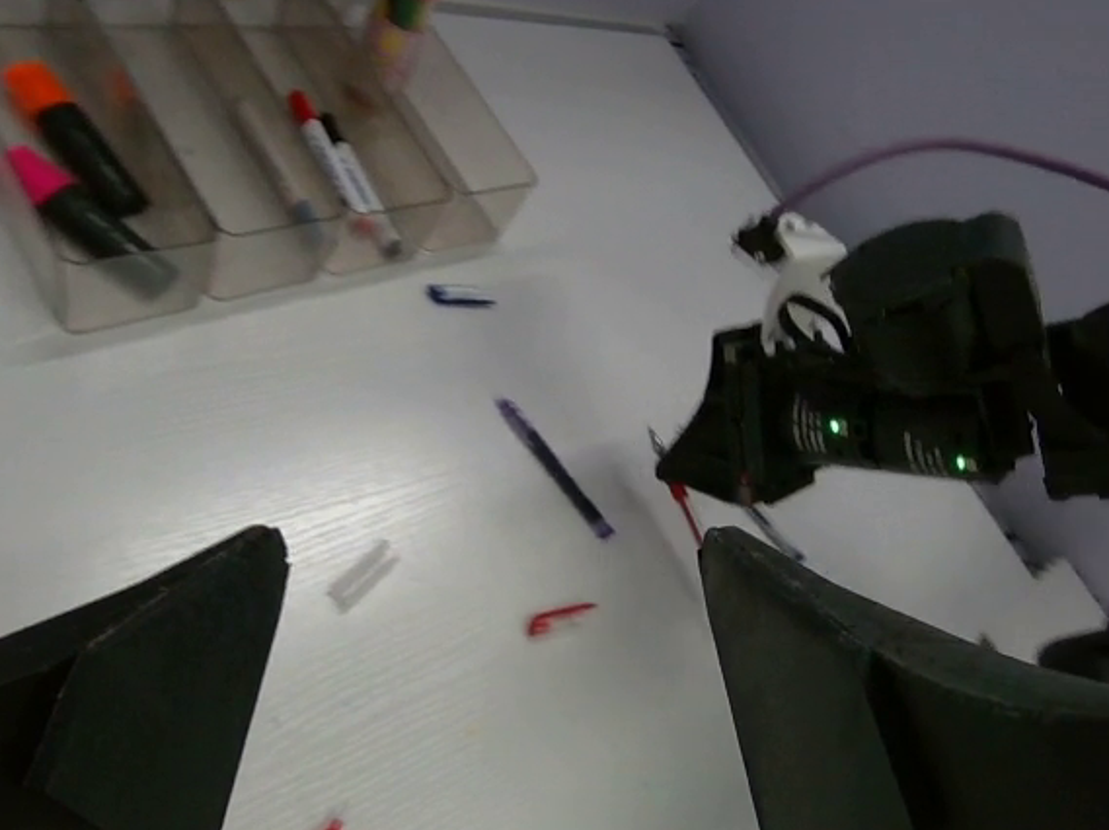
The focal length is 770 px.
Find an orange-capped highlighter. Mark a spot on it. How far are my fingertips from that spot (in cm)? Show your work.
Where the fingertips would meet: pixel (490, 540), depth ≈ 14.9 cm
Orange-capped highlighter: pixel (36, 90), depth ≈ 43.2 cm
Forward = object depth - fingertip depth = 43.2 - 14.9 = 28.3 cm
Right of the fingertips ≈ -27.2 cm
Down from the fingertips ≈ -22.6 cm
Total distance = sqrt(forward^2 + right^2 + down^2) = sqrt(28.3^2 + (-27.2)^2 + (-22.6)^2) = 45.3 cm
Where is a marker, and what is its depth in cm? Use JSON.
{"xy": [53, 191], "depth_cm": 40.7}
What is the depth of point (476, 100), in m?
0.549
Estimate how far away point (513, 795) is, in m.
0.394
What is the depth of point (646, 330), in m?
0.610
